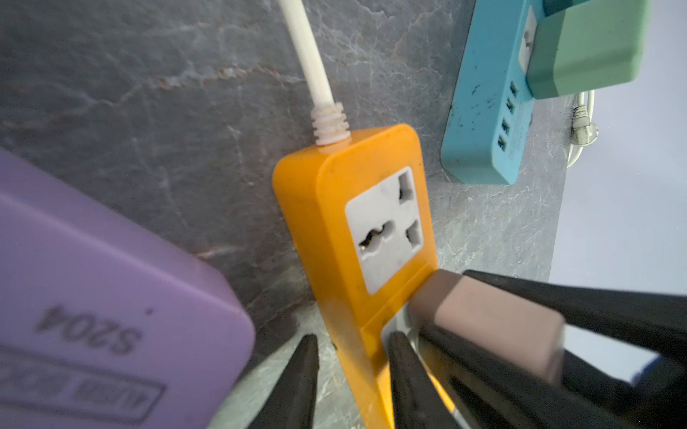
In this image, the depth of the teal strip seen at 480,142 is roughly 138 mm.
The z-distance from the camera to the point at 359,404 is 125 mm.
The distance from the teal strip seen at 480,142 to the green plug seen at 587,49 is 70 mm.
Relative to the camera, the point at 492,115 is deeper than the point at 365,374 by 38 mm.
The camera sees the green plug seen at 587,49 at a depth of 129 mm.
The depth of the point at 139,16 is 62 mm.
The distance from the point at 321,96 to the point at 359,404 is 138 mm.
